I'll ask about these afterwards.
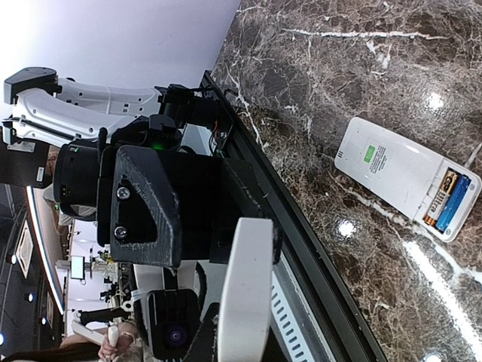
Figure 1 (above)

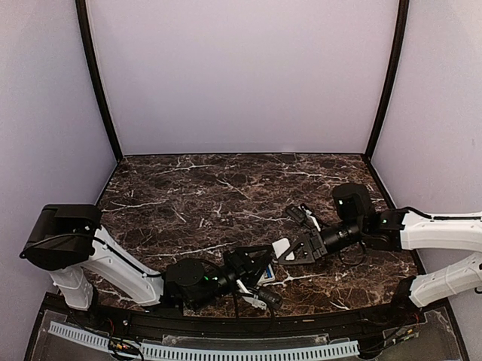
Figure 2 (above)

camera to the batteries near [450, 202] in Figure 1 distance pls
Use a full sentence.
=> The distance between the lens and the batteries near [450, 202] in Figure 1 is 13.9 cm.
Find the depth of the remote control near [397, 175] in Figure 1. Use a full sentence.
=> In camera coordinates, the remote control near [397, 175] in Figure 1 has a depth of 17.8 cm.
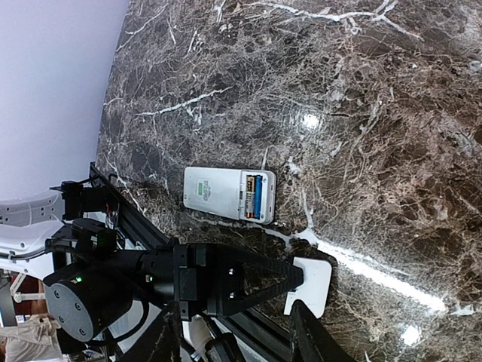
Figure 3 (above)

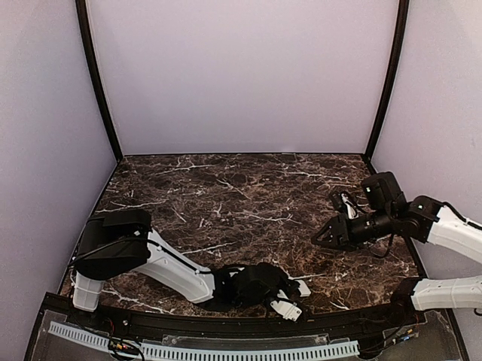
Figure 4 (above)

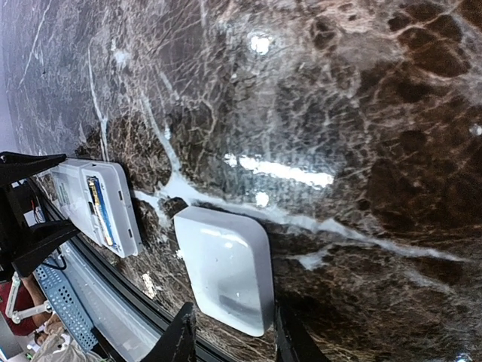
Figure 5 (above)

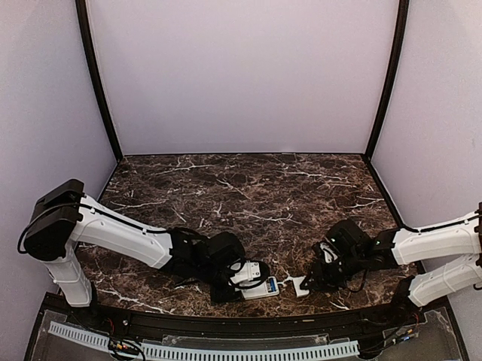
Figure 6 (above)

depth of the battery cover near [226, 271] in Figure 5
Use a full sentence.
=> The camera is separated from the battery cover near [226, 271] in Figure 5 by 8.6 cm.
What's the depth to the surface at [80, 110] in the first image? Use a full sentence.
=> Relative to the camera, the surface at [80, 110] in the first image sits at a depth of 27.4 cm.
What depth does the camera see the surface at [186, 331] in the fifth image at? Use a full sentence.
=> The camera is separated from the surface at [186, 331] in the fifth image by 7.3 cm.
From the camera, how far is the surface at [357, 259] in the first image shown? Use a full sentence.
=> The range from the camera to the surface at [357, 259] in the first image shown is 22.2 cm.
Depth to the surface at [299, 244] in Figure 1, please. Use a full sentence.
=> The distance between the camera and the surface at [299, 244] in Figure 1 comes out to 29.6 cm.
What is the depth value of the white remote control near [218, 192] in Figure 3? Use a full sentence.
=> The white remote control near [218, 192] in Figure 3 appears at a camera distance of 29.5 cm.
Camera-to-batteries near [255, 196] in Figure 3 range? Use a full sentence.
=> Along the camera's viewing axis, the batteries near [255, 196] in Figure 3 is 26.3 cm out.
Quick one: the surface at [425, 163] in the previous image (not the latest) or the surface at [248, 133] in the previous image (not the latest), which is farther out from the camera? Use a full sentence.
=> When the surface at [248, 133] in the previous image (not the latest) and the surface at [425, 163] in the previous image (not the latest) are compared by camera distance, the farther is the surface at [248, 133] in the previous image (not the latest).
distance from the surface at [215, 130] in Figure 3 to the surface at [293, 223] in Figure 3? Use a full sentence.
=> The estimated distance from the surface at [293, 223] in Figure 3 to the surface at [215, 130] in Figure 3 is 15.5 cm.
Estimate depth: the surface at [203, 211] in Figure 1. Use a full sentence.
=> The distance from the camera to the surface at [203, 211] in Figure 1 is 15.8 cm.
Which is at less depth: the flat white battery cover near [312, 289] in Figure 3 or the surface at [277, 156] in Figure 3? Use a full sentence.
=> The flat white battery cover near [312, 289] in Figure 3 and the surface at [277, 156] in Figure 3 differ in depth, and the closer of them is the flat white battery cover near [312, 289] in Figure 3.
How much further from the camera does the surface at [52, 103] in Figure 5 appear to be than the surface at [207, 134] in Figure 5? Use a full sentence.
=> From the camera, the surface at [52, 103] in Figure 5 is more distant than the surface at [207, 134] in Figure 5 by 10.0 cm.
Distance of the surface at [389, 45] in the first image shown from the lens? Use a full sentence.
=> The surface at [389, 45] in the first image shown is at a depth of 20.0 cm.
